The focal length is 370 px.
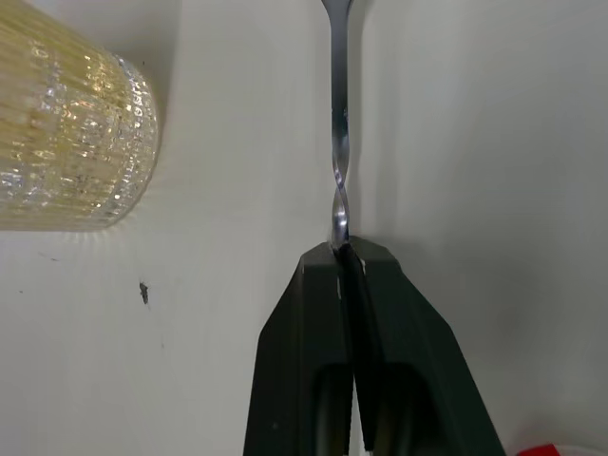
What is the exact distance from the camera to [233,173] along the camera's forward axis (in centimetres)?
11.9

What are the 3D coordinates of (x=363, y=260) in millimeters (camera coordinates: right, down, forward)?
(13, 8, 82)

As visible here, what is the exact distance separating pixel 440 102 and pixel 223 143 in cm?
6.7

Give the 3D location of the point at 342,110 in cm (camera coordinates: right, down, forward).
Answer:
(1.1, -3.2, 10.5)

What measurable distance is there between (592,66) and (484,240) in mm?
48

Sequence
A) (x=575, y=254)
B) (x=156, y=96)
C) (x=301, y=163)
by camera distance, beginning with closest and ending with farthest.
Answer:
1. (x=575, y=254)
2. (x=301, y=163)
3. (x=156, y=96)

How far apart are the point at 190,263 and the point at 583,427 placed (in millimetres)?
114

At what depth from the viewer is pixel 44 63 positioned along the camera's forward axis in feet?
0.320

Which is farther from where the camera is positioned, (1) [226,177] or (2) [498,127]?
(1) [226,177]

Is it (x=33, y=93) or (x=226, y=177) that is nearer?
(x=33, y=93)

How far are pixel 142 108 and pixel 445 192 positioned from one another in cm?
10.1

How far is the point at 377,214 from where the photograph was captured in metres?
0.101

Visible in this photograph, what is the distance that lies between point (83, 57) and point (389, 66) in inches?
3.56

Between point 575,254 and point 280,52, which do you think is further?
point 280,52

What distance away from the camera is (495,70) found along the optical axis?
0.305 ft

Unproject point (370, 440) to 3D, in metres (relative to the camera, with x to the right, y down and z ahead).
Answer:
(0.012, 0.040, 0.069)

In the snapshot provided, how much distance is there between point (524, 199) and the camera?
9.0 centimetres

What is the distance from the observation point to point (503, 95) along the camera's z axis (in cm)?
9.2

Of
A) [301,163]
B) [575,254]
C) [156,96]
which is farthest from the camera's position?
[156,96]

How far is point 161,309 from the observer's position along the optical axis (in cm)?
12.7

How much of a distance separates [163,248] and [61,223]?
3.3 cm

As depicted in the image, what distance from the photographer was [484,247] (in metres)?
0.092

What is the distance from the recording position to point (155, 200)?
0.132 m
